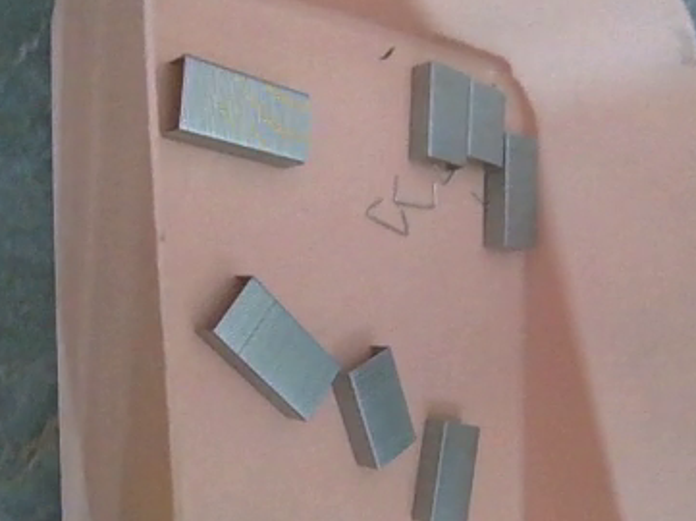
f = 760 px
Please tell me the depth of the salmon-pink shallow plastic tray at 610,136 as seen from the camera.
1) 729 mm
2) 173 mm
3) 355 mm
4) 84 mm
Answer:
2) 173 mm
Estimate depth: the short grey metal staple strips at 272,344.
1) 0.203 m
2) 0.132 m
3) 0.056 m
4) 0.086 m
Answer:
2) 0.132 m
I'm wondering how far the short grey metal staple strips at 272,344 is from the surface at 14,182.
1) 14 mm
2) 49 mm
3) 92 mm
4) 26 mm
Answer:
2) 49 mm
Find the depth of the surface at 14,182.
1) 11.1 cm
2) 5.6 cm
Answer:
1) 11.1 cm
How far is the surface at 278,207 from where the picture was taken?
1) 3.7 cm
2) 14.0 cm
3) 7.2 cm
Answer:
2) 14.0 cm
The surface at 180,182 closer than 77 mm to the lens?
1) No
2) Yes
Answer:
1) No
